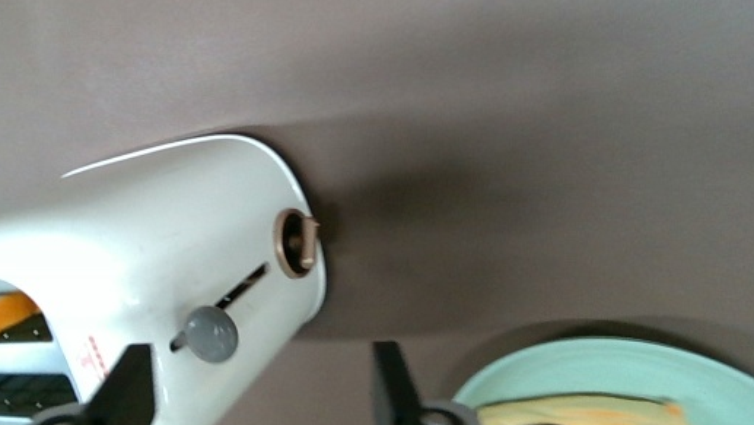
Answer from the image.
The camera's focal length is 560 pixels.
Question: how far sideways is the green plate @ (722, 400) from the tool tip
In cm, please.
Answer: 22.0 right

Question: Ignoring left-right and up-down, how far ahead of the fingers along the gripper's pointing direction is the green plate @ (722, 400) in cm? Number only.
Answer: 11.6

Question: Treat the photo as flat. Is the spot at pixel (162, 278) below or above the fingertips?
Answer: above

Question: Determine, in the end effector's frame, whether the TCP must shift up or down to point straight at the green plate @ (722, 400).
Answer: down

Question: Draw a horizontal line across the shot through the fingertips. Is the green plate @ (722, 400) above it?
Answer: no

